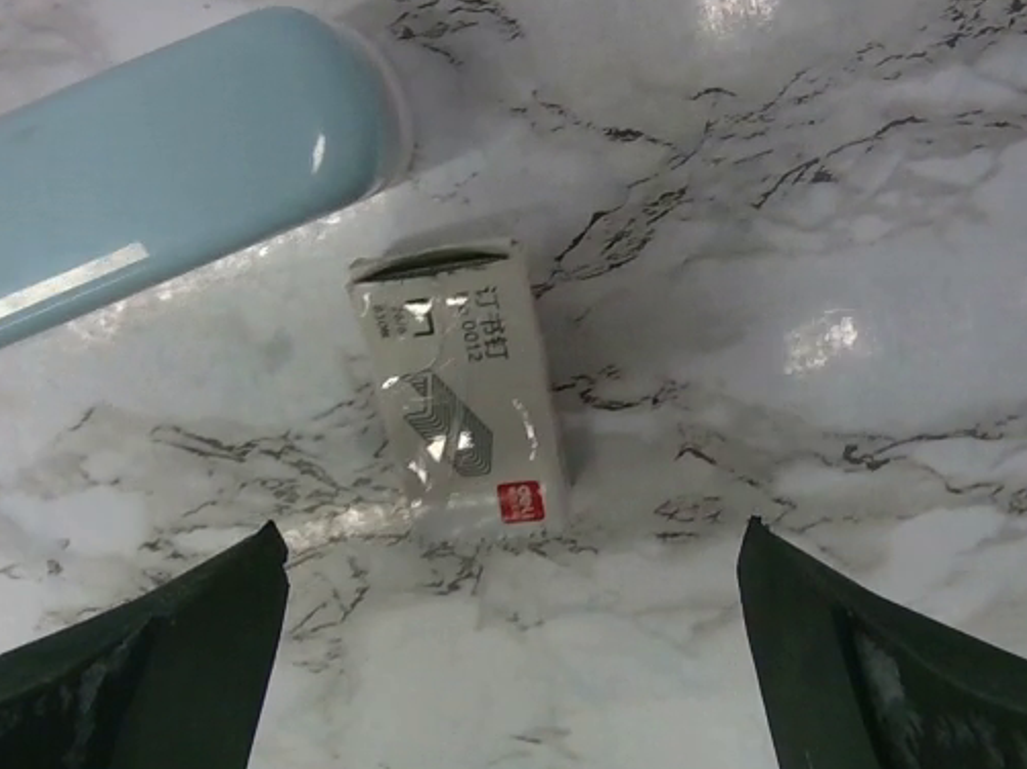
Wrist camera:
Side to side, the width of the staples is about 31 millimetres.
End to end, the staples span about 55 millimetres.
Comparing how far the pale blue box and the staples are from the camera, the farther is the staples.
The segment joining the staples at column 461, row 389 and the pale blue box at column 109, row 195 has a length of 63 millimetres.
